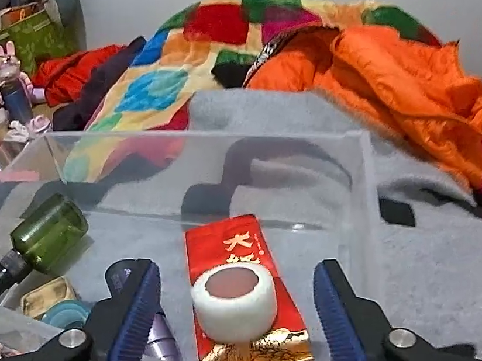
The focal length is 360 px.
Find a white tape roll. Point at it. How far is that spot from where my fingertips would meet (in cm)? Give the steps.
Where the fingertips would meet: pixel (236, 279), depth ≈ 12.9 cm
White tape roll: pixel (235, 297), depth ≈ 15.9 cm
Forward = object depth − fingertip depth = 15.9 − 12.9 = 3.0 cm
Right of the fingertips ≈ 0.0 cm
Down from the fingertips ≈ 1.7 cm
Straight-line distance = √(forward² + right² + down²) = √(3.0² + 0.0² + 1.7²) = 3.4 cm
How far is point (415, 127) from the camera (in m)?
0.38
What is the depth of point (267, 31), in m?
0.78
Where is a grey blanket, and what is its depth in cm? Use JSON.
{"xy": [462, 278], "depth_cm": 19.8}
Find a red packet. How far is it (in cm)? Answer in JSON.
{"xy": [229, 241], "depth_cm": 25.0}
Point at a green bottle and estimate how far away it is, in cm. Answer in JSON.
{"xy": [57, 225], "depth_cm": 24.5}
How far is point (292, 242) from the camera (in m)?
0.25
